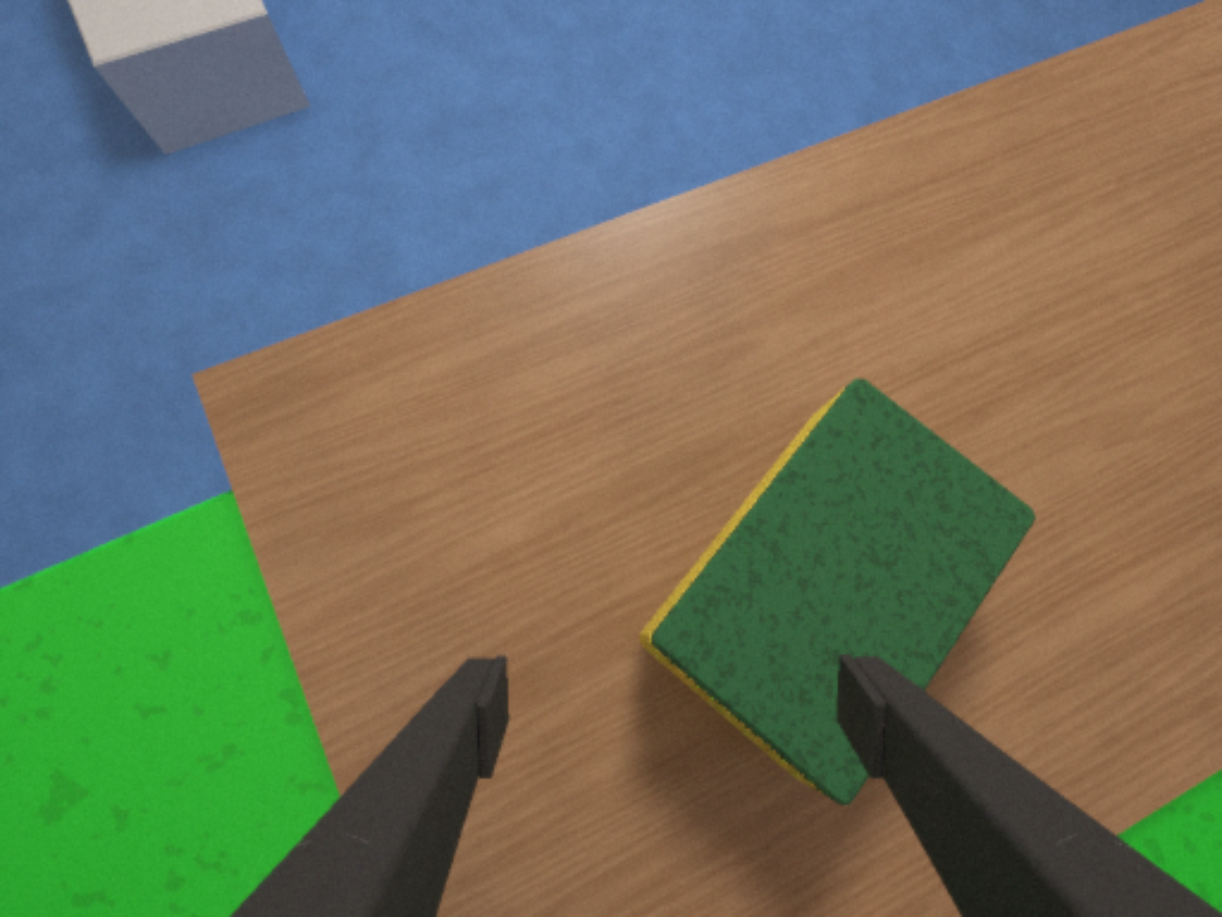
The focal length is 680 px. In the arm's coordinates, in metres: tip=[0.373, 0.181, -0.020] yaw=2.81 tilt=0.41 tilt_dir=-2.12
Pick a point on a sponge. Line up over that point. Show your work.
Sponge: at (836, 579)
Going straight down, the gripper lands at: (640, 673)
Error right in the picture ≈ 0.046 m
Error up in the picture ≈ 0.024 m
Picture right, in the arm's axes = (cos(yaw), sin(yaw)) = (cos(2.81), sin(2.81)) = (-0.946, 0.326)
Picture up, in the arm's axes = (-sin(yaw), cos(yaw)) = (-0.326, -0.946)
Move = error right × picture right + error up × picture up = 0.046 × (-0.946, 0.326) + 0.024 × (-0.326, -0.946) = (-0.051, -0.008) m
Target = tip + move = (0.373, 0.181) + (-0.051, -0.008) = (0.322, 0.173) m
Length of the move = √((-0.051)² + (-0.008)²) = 0.052 m
Lined up already (within 0.02 m)? 0.052 ≥ 0.02, so no
